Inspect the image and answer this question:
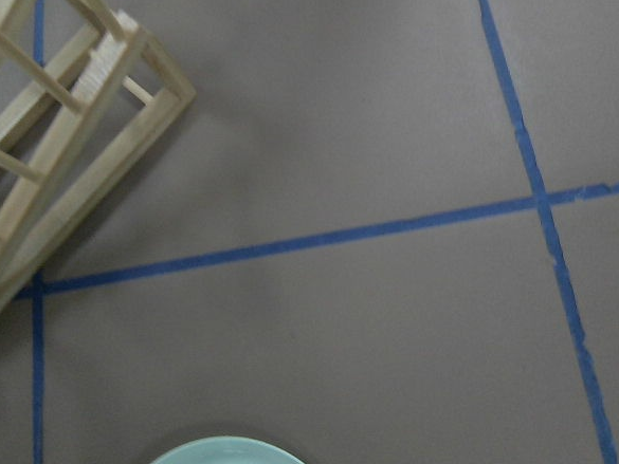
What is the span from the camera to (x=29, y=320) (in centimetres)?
39.6

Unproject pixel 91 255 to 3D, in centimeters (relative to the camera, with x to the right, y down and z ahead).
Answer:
(-17.7, 1.9, 40.3)

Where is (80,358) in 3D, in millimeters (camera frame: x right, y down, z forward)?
(-176, 98, 383)

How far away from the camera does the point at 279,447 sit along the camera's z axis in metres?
0.347

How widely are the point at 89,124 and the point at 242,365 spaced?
8.06 inches

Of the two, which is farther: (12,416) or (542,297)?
(12,416)

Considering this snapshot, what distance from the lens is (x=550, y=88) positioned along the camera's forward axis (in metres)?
0.384

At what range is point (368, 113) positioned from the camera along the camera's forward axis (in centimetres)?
40.0

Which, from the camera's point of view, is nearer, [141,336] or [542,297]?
[542,297]

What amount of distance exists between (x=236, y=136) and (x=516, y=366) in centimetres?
27.7

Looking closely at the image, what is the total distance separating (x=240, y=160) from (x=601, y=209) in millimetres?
278

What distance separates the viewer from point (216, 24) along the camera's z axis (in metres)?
0.441

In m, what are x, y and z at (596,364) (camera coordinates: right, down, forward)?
(0.195, 0.090, 0.332)

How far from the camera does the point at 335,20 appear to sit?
425 millimetres

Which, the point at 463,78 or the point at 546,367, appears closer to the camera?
the point at 546,367

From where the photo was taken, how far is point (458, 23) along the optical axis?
1.340ft

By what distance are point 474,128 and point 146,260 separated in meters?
0.280

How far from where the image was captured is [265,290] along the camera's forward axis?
377 millimetres

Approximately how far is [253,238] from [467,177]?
0.565ft

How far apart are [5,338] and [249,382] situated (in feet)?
0.662

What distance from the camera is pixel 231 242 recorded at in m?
0.390
